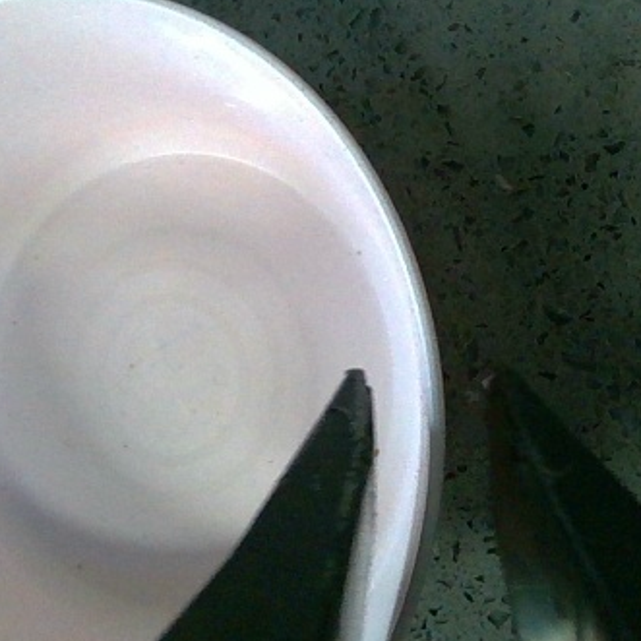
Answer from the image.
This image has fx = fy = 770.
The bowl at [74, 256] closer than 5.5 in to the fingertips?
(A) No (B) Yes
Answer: (B) Yes
